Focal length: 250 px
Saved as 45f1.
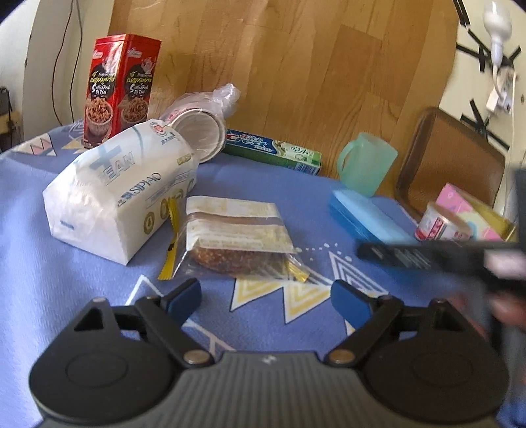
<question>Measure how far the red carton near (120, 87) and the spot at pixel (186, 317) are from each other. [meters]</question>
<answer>0.313</answer>
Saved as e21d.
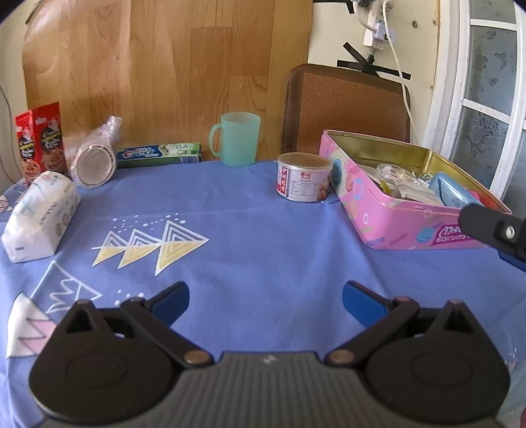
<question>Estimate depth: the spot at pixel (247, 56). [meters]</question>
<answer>0.422</answer>
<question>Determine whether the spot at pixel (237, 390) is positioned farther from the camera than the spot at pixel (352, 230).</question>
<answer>no</answer>
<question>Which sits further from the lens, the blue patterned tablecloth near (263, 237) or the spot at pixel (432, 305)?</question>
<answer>blue patterned tablecloth near (263, 237)</answer>
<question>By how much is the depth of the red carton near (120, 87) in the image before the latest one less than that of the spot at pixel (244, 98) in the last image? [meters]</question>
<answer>0.231</answer>
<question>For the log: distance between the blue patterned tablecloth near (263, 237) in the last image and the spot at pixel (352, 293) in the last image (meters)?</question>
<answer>0.155</answer>
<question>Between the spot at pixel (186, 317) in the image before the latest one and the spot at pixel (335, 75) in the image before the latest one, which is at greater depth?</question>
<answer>spot at pixel (335, 75) in the image before the latest one</answer>
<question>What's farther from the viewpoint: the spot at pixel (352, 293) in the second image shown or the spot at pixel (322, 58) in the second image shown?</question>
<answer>spot at pixel (322, 58) in the second image shown</answer>
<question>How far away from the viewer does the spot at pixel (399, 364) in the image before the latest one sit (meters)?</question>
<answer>0.051</answer>
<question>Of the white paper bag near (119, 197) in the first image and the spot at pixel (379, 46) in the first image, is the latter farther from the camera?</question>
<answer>yes</answer>
